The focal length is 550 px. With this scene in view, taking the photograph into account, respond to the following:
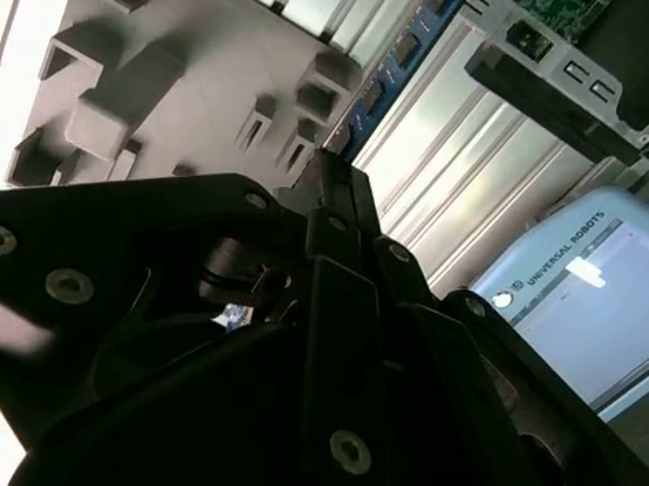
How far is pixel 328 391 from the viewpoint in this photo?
7.5cm

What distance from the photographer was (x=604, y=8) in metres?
0.360

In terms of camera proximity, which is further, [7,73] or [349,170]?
[7,73]

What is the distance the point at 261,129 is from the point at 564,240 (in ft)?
0.815

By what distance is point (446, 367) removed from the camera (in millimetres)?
92

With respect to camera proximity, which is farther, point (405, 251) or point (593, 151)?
point (593, 151)

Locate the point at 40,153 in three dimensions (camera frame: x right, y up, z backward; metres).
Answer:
(-0.231, 0.073, -0.427)

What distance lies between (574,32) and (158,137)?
0.308m

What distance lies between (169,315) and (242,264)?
0.018 meters

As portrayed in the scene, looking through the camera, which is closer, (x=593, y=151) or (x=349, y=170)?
(x=349, y=170)

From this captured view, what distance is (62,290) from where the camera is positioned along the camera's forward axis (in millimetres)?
72

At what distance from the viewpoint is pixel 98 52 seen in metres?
0.356

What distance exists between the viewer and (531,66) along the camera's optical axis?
0.227m

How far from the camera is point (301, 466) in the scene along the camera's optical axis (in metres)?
0.064

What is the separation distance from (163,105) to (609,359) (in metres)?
0.461

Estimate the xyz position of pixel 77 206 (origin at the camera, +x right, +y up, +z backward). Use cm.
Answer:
(-4.1, 0.6, -8.8)

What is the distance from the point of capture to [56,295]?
7.1 cm

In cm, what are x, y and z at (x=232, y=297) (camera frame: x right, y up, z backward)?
(-1.9, -1.1, -11.2)

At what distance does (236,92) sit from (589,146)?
0.242 metres

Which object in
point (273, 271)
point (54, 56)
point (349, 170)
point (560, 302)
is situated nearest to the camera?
point (273, 271)

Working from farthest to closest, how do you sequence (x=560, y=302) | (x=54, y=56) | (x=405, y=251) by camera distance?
(x=560, y=302) > (x=54, y=56) > (x=405, y=251)

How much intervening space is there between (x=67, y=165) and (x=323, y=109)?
20.3 cm

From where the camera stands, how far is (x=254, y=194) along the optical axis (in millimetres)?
119
